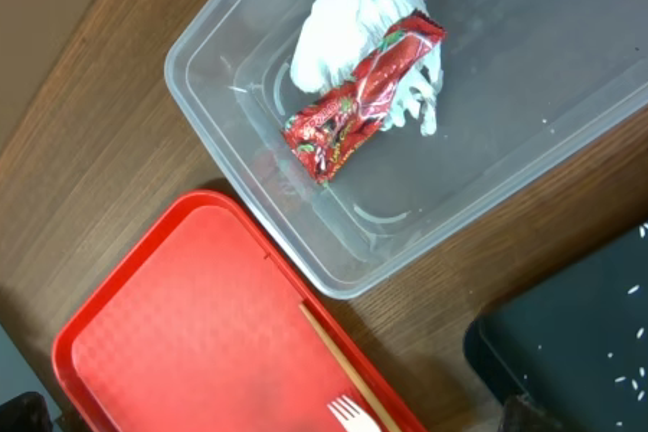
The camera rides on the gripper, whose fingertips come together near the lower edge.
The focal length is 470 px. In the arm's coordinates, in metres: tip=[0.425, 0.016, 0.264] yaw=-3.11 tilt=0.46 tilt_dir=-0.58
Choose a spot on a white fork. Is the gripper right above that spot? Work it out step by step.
White fork: pixel (359, 424)
Spot straight below the gripper: (397, 258)
Gap right in the image: about -0.037 m
Gap up in the image: about -0.158 m
Image right, in the arm's axes = (cos(yaw), sin(yaw)) = (cos(-3.11), sin(-3.11)) = (-1.000, -0.032)
Image up, in the arm's axes = (-sin(yaw), cos(yaw)) = (0.032, -1.000)
Move = gap right * image right + gap up * image up = -0.037 * (-1.000, -0.032) + (-0.158) * (0.032, -1.000) = (0.032, 0.159) m
New position = tip + move = (0.425, 0.016) + (0.032, 0.159) = (0.457, 0.175) m
Distance to move = sqrt(0.032^2 + 0.159^2) = 0.162 m
Lined up (within 0.02 m)? 0.162 >= 0.02, so no
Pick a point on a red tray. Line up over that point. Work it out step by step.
Red tray: pixel (202, 378)
Spot straight below the gripper: (397, 258)
Gap right in the image: about -0.188 m
Gap up in the image: about -0.148 m
Image right, in the arm's axes = (cos(yaw), sin(yaw)) = (cos(-3.11), sin(-3.11)) = (-1.000, -0.032)
Image up, in the arm's axes = (-sin(yaw), cos(yaw)) = (0.032, -1.000)
Move = gap right * image right + gap up * image up = -0.188 * (-1.000, -0.032) + (-0.148) * (0.032, -1.000) = (0.183, 0.154) m
New position = tip + move = (0.425, 0.016) + (0.183, 0.154) = (0.608, 0.170) m
Distance to move = sqrt(0.183^2 + 0.154^2) = 0.239 m
Lined up before the move (within 0.02 m)? 0.239 >= 0.02, so no
